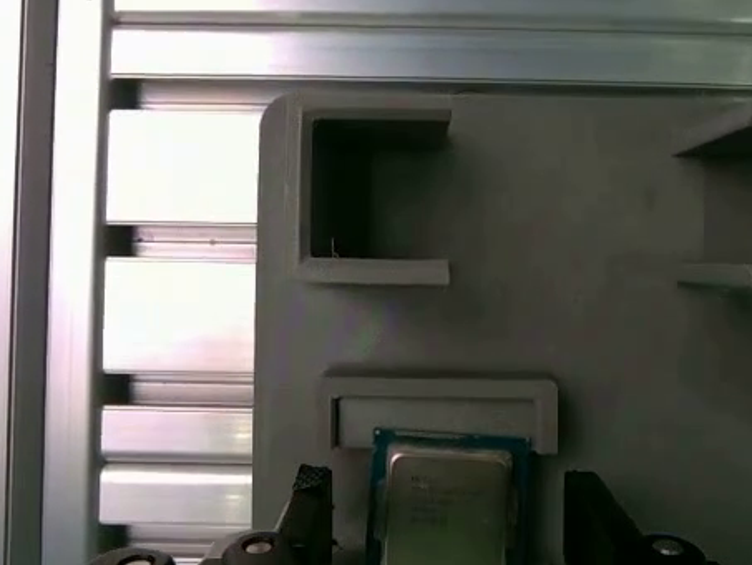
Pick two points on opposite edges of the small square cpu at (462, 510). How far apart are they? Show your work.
Actual span: about 3.6 cm
Opposite edges: (371, 504), (523, 515)
Apparent span = sqrt((523 - 371)^2 + (515 - 504)^2) = 152 px
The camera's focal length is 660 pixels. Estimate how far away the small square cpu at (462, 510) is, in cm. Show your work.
Depth = focal length * actual span / apparent span = 660 * 3.6 / 152 = 15.6 cm
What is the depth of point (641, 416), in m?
0.169
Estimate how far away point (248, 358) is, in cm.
17.6
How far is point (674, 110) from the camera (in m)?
0.172
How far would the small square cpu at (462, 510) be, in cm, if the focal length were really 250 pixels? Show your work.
Depth = focal length * actual span / apparent span = 250 * 3.6 / 152 = 5.9 cm
